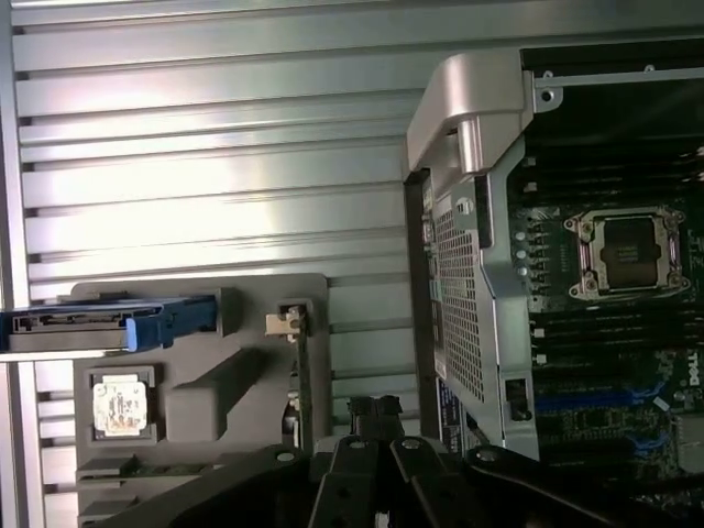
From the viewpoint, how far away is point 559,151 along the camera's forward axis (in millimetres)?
357

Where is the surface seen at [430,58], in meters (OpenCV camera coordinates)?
(0.069, -0.181, 0.371)

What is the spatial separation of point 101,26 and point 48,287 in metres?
0.23

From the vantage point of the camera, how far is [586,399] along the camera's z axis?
1.162 feet

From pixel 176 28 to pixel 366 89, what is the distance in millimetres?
173

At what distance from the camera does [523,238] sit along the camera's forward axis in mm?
352

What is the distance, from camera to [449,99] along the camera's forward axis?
0.21 m

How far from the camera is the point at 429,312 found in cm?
35.1

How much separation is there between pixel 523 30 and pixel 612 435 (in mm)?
352

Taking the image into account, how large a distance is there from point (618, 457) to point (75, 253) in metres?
0.49

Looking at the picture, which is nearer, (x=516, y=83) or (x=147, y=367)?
(x=516, y=83)

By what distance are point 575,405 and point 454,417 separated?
0.333ft

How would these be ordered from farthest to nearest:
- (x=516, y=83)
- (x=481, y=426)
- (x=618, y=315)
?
(x=618, y=315) > (x=481, y=426) > (x=516, y=83)

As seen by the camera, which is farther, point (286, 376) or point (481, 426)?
point (286, 376)

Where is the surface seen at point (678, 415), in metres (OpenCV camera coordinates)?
(0.273, 0.122, 0.357)

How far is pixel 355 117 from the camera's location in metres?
0.37

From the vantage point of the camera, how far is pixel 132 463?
0.35 m

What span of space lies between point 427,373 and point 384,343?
44 mm

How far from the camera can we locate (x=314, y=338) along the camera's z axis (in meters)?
0.37

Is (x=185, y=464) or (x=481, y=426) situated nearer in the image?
(x=481, y=426)

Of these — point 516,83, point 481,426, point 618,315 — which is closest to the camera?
point 516,83

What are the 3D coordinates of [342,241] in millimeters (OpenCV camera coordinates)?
(-7, -24, 372)

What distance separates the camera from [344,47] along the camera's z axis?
37.1 centimetres
